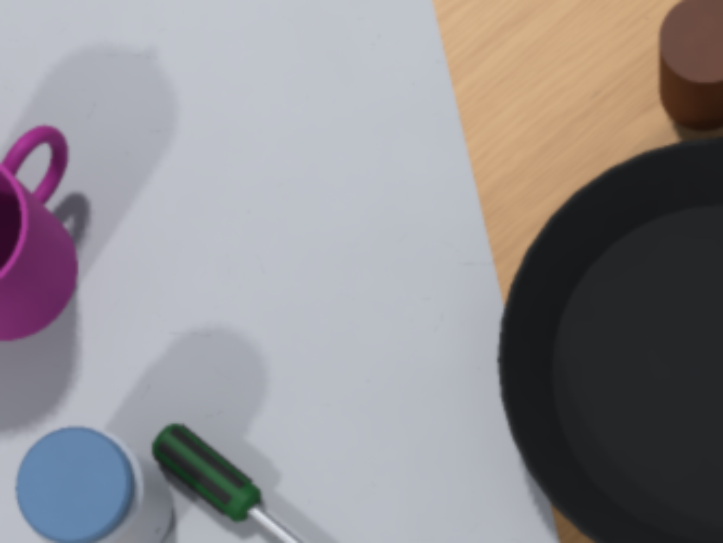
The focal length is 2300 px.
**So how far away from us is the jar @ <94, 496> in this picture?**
3.9 feet

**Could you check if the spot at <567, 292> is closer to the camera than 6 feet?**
yes

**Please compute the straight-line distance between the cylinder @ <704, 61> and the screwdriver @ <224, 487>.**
1.1 feet

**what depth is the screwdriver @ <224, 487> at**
4.1 feet

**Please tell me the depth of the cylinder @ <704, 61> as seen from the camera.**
3.9 feet

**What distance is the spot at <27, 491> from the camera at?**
3.9 feet

